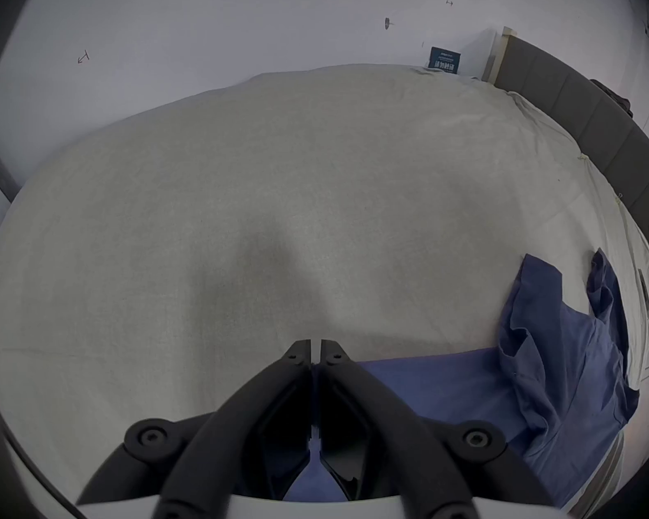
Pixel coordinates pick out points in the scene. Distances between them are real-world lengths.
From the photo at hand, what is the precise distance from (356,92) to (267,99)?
0.202 m

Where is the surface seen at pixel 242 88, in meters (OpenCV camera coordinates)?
(-0.209, -0.434, 0.463)

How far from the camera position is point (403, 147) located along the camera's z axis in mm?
320

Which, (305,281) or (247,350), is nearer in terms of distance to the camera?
(247,350)

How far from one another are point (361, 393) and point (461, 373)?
151 mm

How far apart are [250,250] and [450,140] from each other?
0.386 meters

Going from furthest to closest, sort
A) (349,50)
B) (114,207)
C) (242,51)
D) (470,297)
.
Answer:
(349,50)
(242,51)
(114,207)
(470,297)

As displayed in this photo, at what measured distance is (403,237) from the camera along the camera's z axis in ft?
0.775

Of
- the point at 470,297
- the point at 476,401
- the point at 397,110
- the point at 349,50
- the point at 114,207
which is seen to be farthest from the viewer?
the point at 349,50

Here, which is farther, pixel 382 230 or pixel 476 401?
pixel 382 230

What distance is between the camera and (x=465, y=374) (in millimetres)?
163

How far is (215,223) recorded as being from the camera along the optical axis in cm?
23.5

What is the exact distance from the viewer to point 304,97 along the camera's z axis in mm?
415

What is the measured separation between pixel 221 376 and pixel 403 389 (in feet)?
0.469

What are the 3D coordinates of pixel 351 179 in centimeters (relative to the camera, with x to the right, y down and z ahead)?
(3.4, -9.9, 27.7)

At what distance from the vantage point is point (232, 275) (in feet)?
0.675

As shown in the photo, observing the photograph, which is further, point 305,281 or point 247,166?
point 247,166

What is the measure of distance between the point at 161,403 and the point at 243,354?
0.091 metres

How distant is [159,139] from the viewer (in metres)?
0.339

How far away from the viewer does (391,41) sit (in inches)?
21.42

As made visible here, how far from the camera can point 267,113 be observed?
371 mm

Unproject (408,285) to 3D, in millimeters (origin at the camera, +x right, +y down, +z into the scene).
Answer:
(79, 25, 210)

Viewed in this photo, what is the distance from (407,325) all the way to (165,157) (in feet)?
1.389
